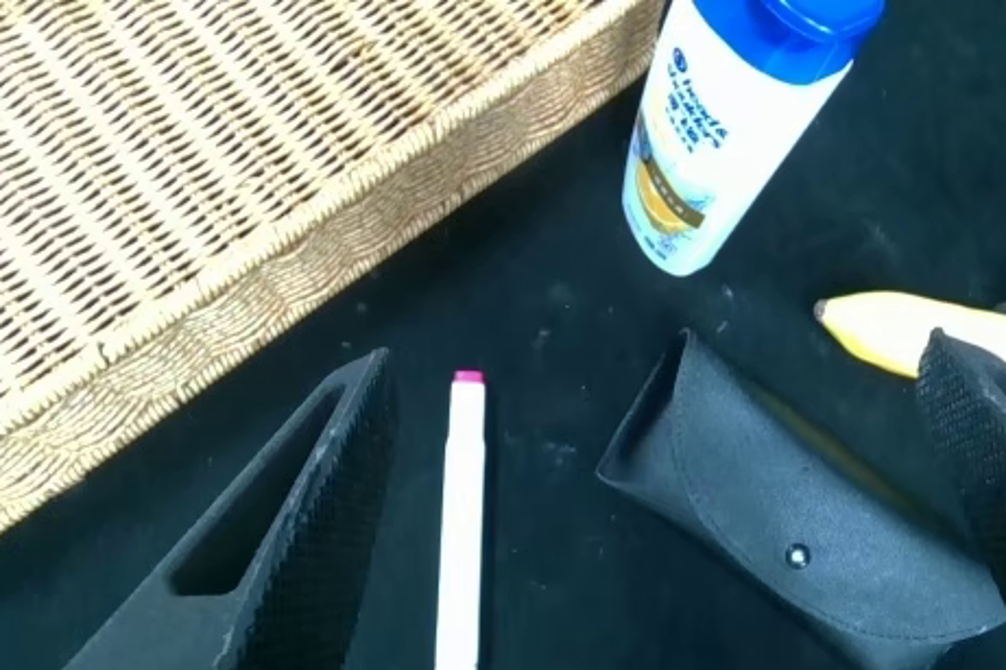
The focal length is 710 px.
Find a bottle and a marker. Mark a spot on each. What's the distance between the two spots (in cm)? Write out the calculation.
Bottle: pixel (753, 55), depth ≈ 17.9 cm
Marker: pixel (463, 498), depth ≈ 28.5 cm
Difference in the image plane ≈ 16.0 cm
Depth difference = 28.5 - 17.9 = 10.6 cm
Straight-line distance = √(difference in the image plane² + depth difference²) = √(16.0² + 10.6²) = 19.2 cm
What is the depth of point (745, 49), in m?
0.180
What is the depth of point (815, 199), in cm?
33.7
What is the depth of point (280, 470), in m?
0.091
